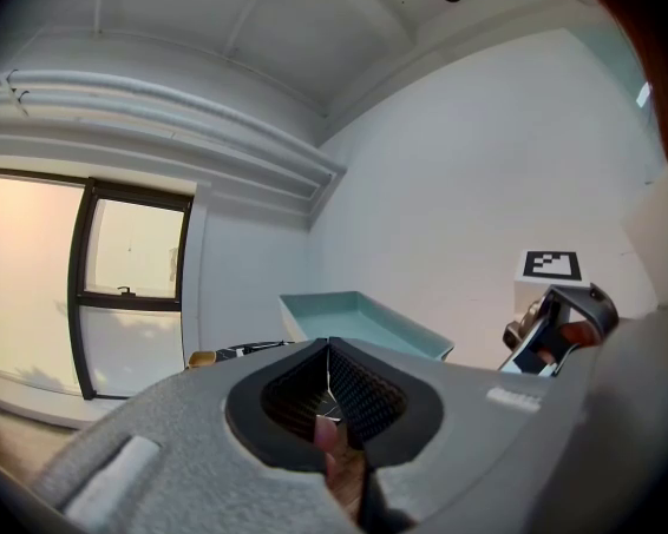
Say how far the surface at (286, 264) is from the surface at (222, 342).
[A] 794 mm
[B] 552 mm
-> A
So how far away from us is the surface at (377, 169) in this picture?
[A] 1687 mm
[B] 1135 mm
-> B
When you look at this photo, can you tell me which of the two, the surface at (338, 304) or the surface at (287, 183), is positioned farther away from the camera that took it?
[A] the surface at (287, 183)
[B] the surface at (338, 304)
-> A
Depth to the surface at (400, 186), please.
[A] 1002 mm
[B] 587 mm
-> A
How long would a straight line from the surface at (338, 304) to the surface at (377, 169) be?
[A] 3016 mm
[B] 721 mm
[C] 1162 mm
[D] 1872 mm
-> C
